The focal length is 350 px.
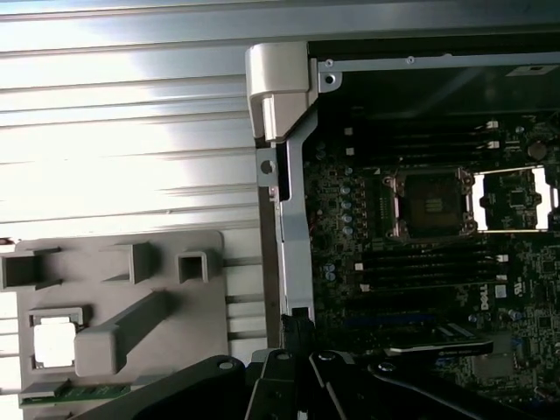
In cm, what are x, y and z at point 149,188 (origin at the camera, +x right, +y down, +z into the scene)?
(-13.8, -3.0, 37.1)

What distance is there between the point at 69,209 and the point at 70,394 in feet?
0.622

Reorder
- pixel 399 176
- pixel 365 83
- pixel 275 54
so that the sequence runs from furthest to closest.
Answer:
pixel 399 176 > pixel 365 83 > pixel 275 54

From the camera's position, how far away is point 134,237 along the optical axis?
0.368m

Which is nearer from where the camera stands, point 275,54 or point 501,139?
point 275,54

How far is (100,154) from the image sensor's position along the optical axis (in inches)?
14.58

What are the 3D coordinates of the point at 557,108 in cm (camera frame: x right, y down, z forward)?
(29.0, -11.2, 35.6)

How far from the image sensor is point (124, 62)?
371 millimetres

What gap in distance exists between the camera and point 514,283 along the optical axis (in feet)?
1.190

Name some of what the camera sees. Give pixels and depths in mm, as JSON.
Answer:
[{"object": "socket", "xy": [433, 203], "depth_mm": 358}, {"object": "cpu", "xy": [55, 340], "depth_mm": 347}, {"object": "grey fixture plate", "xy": [166, 262], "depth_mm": 368}, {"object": "green strip", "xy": [73, 391], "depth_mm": 351}]

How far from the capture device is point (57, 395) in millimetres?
342

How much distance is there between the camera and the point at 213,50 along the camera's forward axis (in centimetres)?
37.2

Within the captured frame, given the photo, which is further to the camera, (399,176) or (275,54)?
(399,176)

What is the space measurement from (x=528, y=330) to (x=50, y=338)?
19.50 inches

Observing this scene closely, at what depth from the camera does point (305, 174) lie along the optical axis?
0.357 meters

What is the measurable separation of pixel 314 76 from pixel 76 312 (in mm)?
324

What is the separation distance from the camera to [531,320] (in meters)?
0.363

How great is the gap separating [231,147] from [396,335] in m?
0.248
